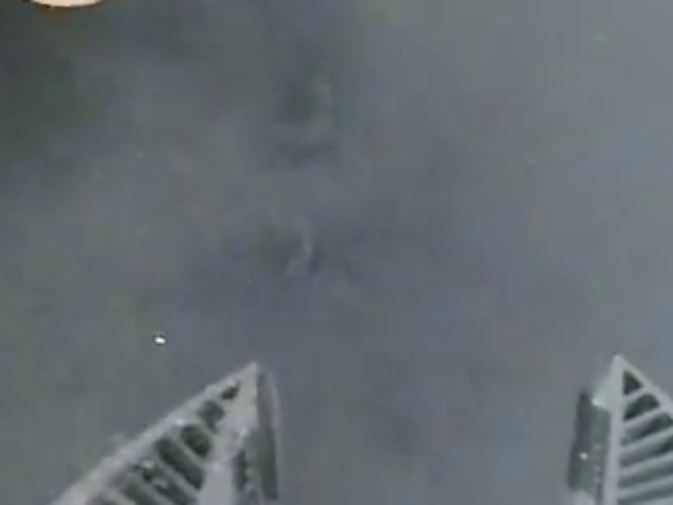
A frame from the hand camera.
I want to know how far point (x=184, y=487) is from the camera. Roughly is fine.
11cm.
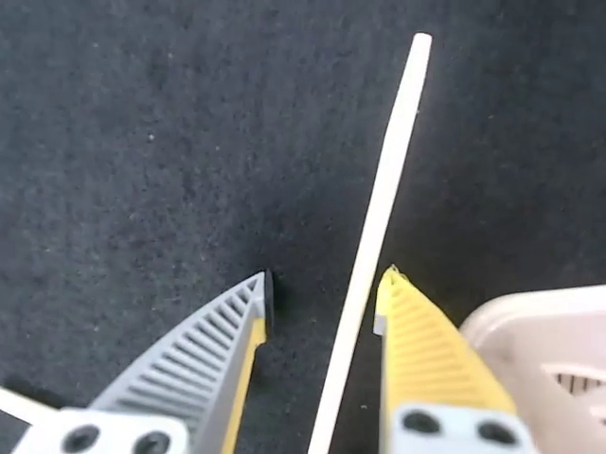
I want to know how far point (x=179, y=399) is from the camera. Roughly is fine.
8cm.
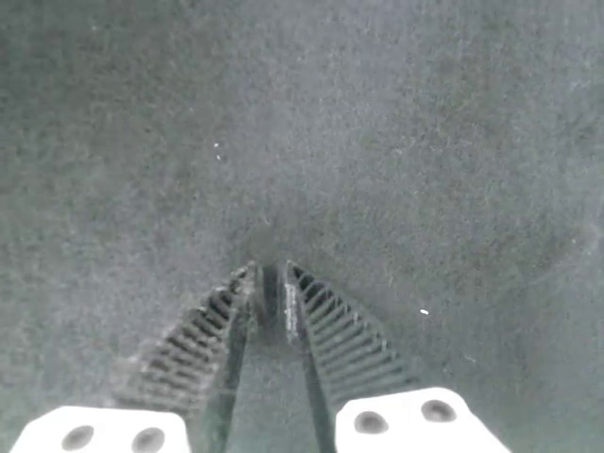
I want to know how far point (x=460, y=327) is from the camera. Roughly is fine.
13cm.
